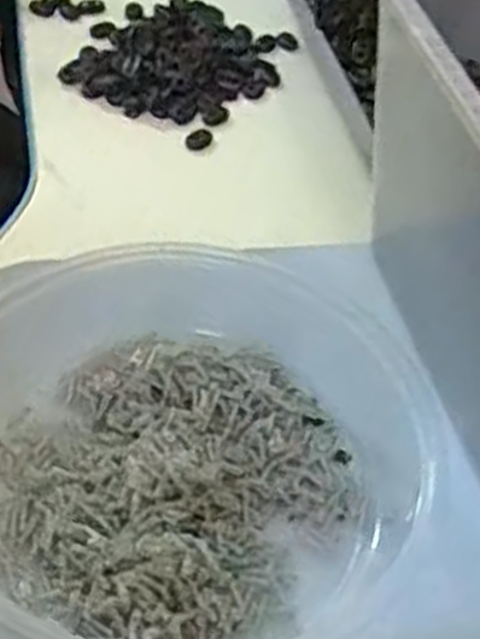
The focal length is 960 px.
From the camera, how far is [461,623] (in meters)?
0.353

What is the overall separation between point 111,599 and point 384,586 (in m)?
0.104

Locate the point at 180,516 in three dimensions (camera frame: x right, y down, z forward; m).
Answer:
(-0.022, 0.072, 0.348)

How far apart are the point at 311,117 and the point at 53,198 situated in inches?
7.90

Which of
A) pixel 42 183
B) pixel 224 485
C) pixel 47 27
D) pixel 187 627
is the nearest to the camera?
pixel 187 627

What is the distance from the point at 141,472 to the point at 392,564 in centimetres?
10.4

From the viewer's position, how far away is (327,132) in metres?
0.711

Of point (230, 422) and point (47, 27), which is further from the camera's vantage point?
point (47, 27)

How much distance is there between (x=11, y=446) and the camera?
14.98 inches

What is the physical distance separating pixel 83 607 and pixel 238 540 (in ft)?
0.203

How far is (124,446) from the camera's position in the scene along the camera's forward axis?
37.6cm

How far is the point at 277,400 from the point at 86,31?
1.560ft

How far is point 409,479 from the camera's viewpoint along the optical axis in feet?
1.310

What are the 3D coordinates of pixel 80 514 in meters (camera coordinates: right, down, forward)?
(-0.059, 0.072, 0.352)

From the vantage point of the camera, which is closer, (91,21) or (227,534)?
(227,534)

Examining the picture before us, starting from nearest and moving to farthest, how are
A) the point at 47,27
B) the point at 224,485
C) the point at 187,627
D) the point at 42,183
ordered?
the point at 187,627 → the point at 224,485 → the point at 42,183 → the point at 47,27

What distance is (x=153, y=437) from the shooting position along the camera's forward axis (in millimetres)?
370

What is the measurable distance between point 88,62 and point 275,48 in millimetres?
149

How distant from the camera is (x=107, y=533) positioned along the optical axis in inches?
13.57

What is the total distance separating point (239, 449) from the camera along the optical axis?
38.3cm

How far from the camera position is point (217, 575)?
0.342 m

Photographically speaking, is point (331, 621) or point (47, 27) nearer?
point (331, 621)

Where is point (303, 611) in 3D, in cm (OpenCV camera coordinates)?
(2.3, 10.8, 35.1)
